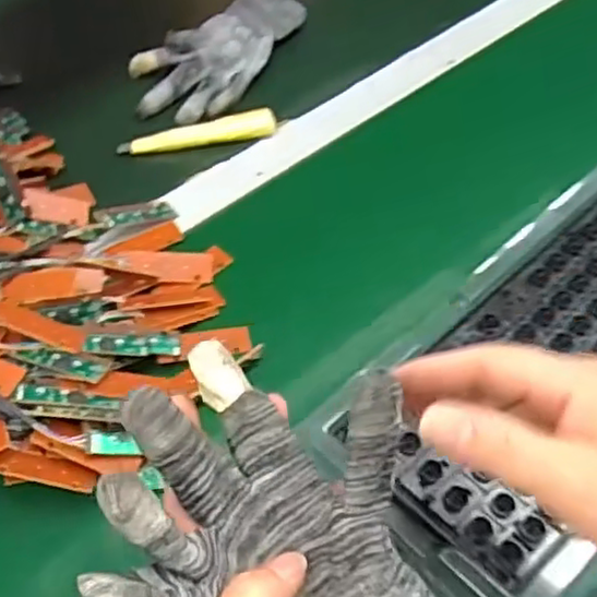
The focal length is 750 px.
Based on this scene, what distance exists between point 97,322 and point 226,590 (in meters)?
0.228

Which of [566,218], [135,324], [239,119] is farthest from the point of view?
[239,119]

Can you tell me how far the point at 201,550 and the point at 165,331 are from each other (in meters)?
0.220

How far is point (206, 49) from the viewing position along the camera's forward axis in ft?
2.132

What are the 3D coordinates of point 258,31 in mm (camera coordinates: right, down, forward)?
(-36, -238, 677)

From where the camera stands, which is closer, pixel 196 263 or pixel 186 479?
pixel 186 479

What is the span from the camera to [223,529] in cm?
29.2

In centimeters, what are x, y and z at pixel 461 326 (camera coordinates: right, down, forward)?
(10.1, 1.8, 47.7)

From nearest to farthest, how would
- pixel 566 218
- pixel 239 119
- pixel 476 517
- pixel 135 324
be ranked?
pixel 476 517
pixel 135 324
pixel 566 218
pixel 239 119

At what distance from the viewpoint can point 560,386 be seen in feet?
0.930

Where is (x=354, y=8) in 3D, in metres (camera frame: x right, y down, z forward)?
(0.134, -0.708, 1.874)

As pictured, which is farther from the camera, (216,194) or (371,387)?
(216,194)

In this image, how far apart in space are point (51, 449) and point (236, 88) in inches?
13.64

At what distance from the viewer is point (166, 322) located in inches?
18.99

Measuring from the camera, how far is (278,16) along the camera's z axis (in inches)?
26.85

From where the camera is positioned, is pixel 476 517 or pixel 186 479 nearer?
pixel 186 479

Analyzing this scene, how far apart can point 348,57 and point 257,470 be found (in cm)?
179.9

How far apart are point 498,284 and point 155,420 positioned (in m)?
0.290

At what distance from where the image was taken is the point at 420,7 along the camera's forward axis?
5.945ft

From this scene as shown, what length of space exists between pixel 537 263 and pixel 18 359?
33.3cm

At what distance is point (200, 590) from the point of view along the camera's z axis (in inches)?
10.70

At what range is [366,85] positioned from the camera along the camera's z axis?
2.116 ft

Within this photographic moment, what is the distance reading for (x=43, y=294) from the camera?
1.455 ft
